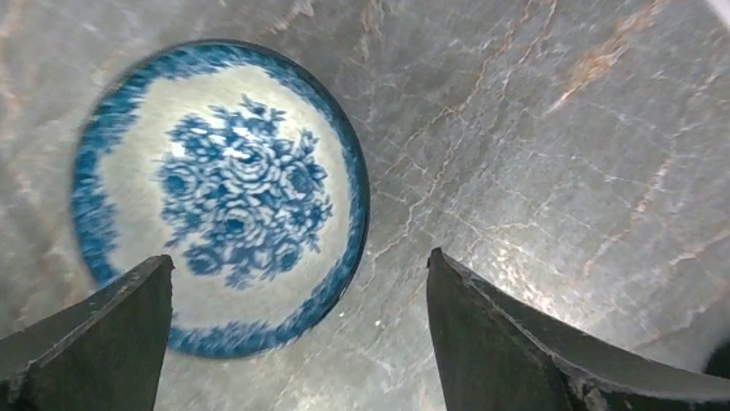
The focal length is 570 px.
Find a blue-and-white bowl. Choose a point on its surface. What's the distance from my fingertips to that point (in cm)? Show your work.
Where the fingertips would meet: pixel (298, 267), depth ≈ 15.0 cm
Blue-and-white bowl: pixel (220, 182), depth ≈ 25.5 cm
Forward = object depth - fingertip depth = 25.5 - 15.0 = 10.5 cm
Right of the fingertips ≈ -3.6 cm
Down from the fingertips ≈ -2.7 cm
Distance = sqrt(forward^2 + right^2 + down^2) = sqrt(10.5^2 + (-3.6)^2 + (-2.7)^2) = 11.4 cm
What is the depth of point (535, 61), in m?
0.233
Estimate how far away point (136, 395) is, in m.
0.115
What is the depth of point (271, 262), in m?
0.244
